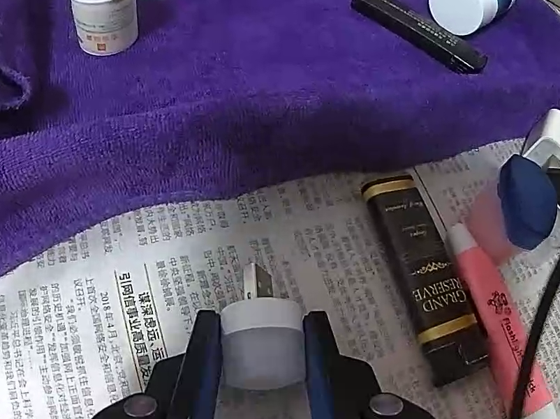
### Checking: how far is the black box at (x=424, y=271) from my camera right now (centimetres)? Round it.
Around 14 cm.

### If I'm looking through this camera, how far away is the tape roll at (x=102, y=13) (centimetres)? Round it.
15 cm from the camera.

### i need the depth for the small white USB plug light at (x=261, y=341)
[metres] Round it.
The small white USB plug light at (x=261, y=341) sits about 0.11 m away.

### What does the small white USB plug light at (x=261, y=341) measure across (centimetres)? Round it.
Just about 2 cm.

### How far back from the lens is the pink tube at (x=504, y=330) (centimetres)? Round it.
Estimated at 13 cm.

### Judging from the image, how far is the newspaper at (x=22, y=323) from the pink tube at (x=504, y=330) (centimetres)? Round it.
My estimate is 16 cm.

